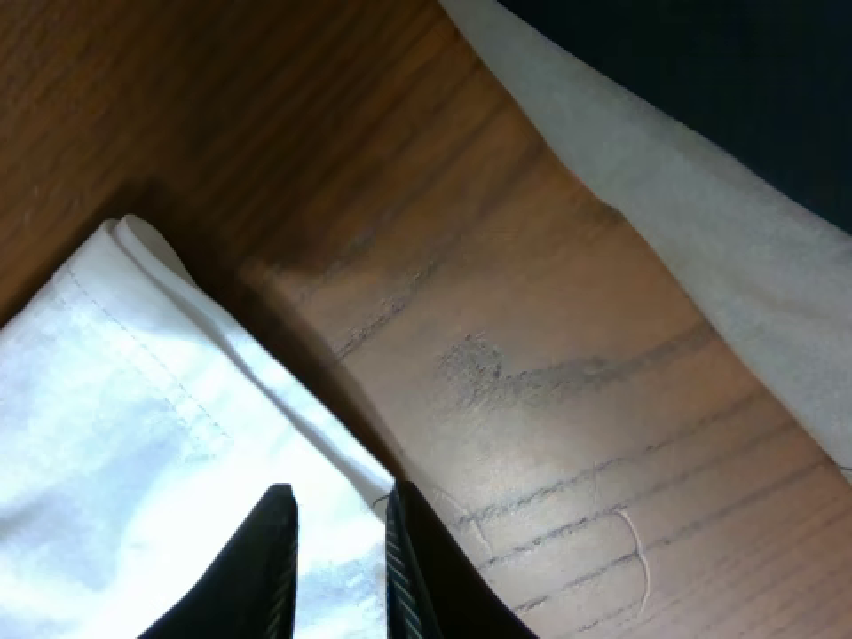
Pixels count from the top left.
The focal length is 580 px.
Q: Suppose you drive the end effector forward by 3cm. Would you still come up short of the shirt at pixel (84, 442)? Write 1 for yes and 0 for no.
A: 1
Q: Please say whether the shirt at pixel (84, 442) lies to the right of the robot's hand. Write 1 for yes and 0 for no.
A: 0
